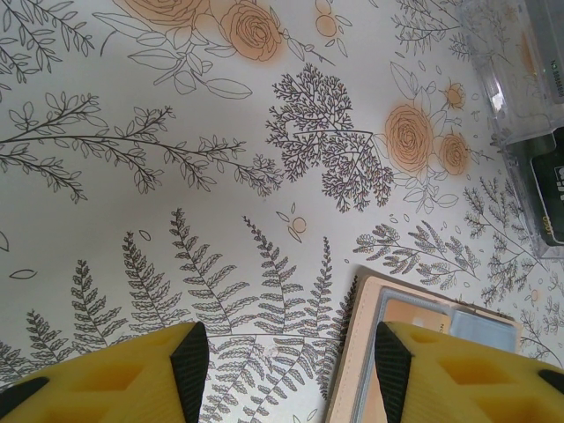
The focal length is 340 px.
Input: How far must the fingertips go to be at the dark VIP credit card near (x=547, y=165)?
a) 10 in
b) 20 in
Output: a) 10 in
